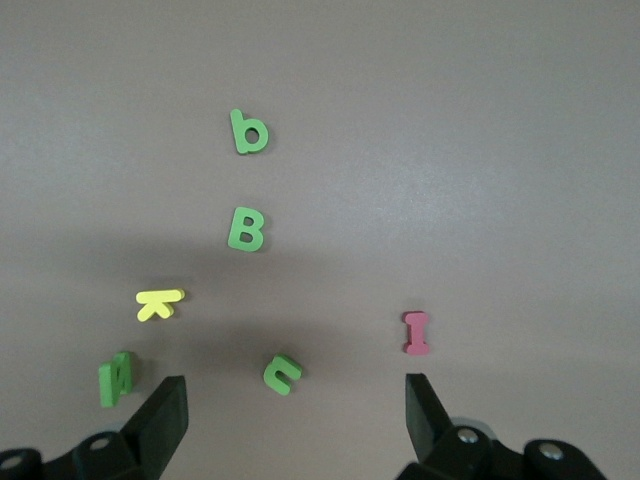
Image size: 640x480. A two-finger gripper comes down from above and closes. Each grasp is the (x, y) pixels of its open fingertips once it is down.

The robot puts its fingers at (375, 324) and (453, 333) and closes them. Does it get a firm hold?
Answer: Yes

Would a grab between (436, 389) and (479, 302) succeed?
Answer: No

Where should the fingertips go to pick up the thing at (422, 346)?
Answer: [[408, 374], [422, 286]]

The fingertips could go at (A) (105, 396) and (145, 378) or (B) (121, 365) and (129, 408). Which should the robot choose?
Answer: A

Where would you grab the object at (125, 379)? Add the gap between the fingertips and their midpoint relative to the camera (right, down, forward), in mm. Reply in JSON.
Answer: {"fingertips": [[123, 342], [123, 405]], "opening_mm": 48, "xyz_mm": [-148, 98, 286]}

